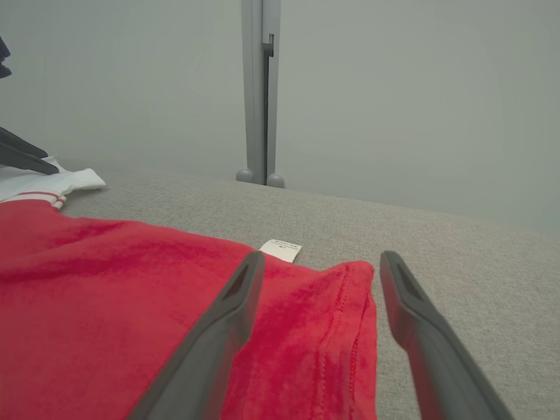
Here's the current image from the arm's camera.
The depth of the spot at pixel 251,114 is 612 millimeters.
Of the spot at pixel 122,79 and the spot at pixel 332,273, the more distant from the viewpoint is the spot at pixel 122,79.
The estimated depth of the spot at pixel 137,146 from the camera is 706 millimeters.
Of the spot at pixel 447,24 and the spot at pixel 127,290, the camera is closer to the spot at pixel 127,290.
The camera sees the spot at pixel 318,263 at a depth of 206 millimeters.
Measured in 3D, the distance from the spot at pixel 127,290 to the spot at pixel 447,24 is 573 millimeters.
Going straight from the spot at pixel 122,79 to the spot at pixel 137,146 covers 138 millimeters.
Taking depth into account, the spot at pixel 251,114 and the spot at pixel 332,273 are 501 millimeters apart.
